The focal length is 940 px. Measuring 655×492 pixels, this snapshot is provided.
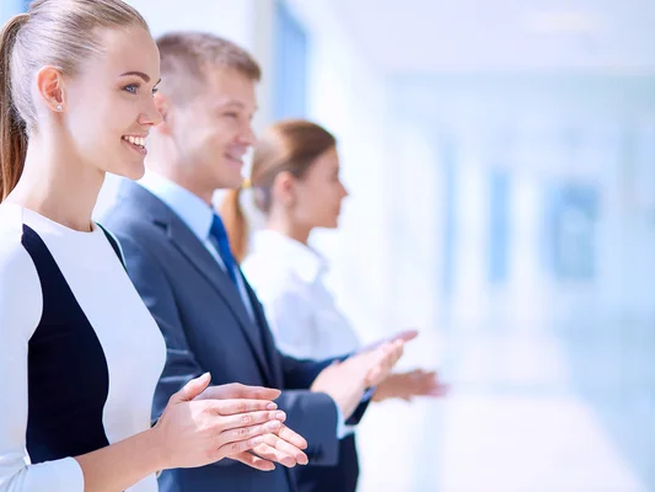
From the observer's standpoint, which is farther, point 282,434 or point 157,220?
point 157,220

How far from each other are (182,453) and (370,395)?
3.41ft

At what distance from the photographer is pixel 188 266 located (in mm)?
1780

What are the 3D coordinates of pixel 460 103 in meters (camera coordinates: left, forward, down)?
(-2.01, 14.22, -2.15)

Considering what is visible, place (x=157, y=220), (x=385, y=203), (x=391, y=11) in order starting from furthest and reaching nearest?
1. (x=385, y=203)
2. (x=391, y=11)
3. (x=157, y=220)

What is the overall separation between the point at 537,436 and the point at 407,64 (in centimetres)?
720

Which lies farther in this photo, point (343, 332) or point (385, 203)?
point (385, 203)

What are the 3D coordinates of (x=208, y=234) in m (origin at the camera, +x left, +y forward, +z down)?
(0.25, 1.98, -0.02)

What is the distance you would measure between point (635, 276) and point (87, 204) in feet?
45.7

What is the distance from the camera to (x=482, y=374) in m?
9.69

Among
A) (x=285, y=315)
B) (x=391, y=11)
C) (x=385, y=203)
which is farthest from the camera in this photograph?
(x=385, y=203)

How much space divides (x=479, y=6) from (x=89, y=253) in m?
8.13

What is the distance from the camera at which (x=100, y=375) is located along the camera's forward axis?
1.20 metres

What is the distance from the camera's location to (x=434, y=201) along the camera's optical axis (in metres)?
14.4

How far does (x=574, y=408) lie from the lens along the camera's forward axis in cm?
765

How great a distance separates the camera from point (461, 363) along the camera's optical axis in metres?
10.5

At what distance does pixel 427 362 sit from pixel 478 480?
15.6 ft

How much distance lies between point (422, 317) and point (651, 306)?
353 centimetres

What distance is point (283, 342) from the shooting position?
245 centimetres

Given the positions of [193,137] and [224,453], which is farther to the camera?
[193,137]

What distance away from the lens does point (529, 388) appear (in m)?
8.79

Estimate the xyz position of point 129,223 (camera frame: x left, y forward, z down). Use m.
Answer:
(0.37, 1.75, -0.04)

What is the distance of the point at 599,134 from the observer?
14.3m
